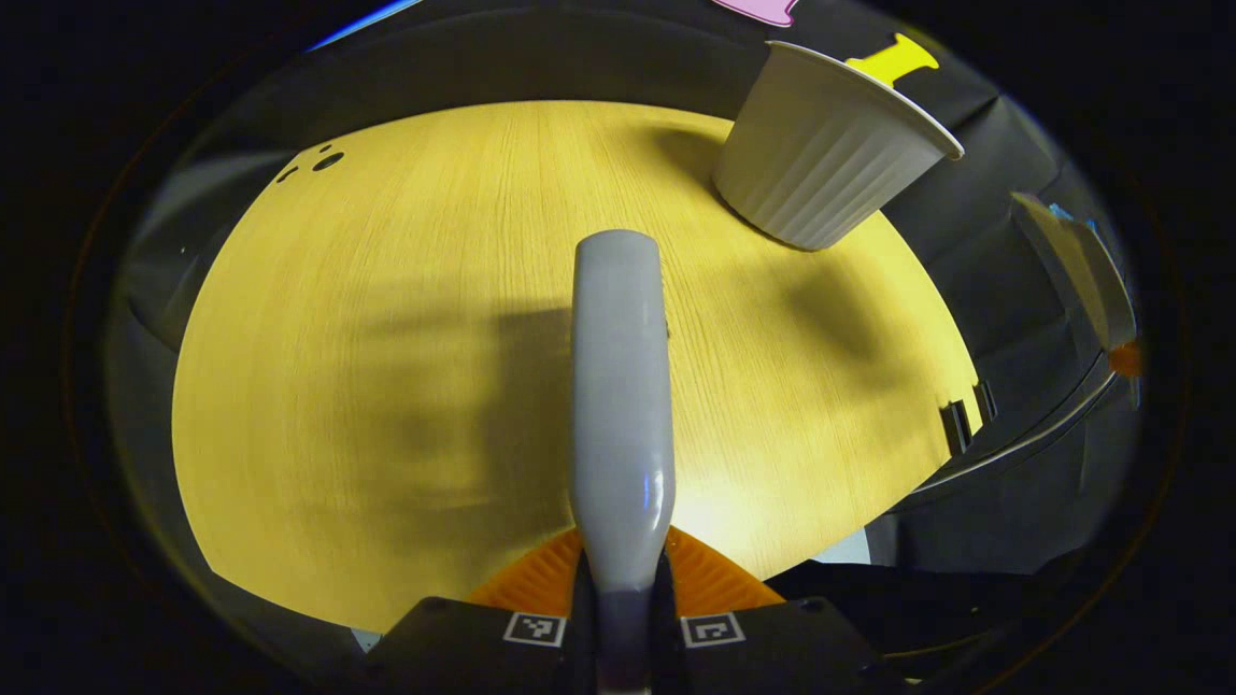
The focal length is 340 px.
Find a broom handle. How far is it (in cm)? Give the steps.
Position in the image: (620, 411)
Edge pixels: (571, 492), (675, 492)
Size in the image = 675 - 571 = 104 px
Physical size ~ 3.0 cm
Depth = focal length * physical size / size in the image = 340 * 3.0 / 104 = 9.8 cm
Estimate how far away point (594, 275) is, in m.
0.11
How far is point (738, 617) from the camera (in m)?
0.06
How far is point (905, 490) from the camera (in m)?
0.24
